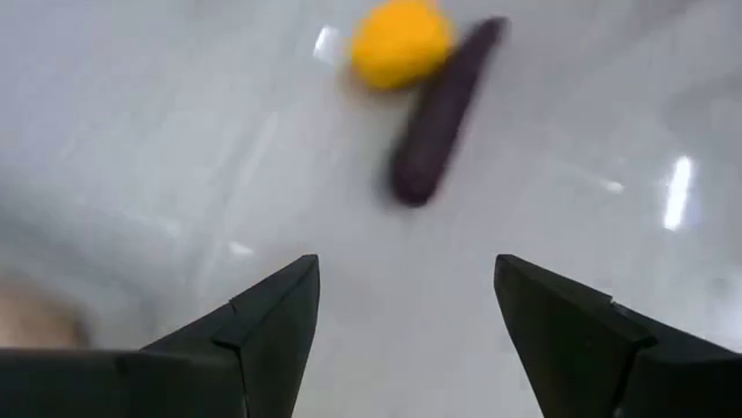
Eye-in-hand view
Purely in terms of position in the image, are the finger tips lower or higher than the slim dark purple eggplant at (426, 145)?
lower
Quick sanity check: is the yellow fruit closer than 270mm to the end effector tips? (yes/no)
yes
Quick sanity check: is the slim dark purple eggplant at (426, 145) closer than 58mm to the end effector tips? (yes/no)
no
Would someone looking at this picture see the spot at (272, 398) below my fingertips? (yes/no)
yes
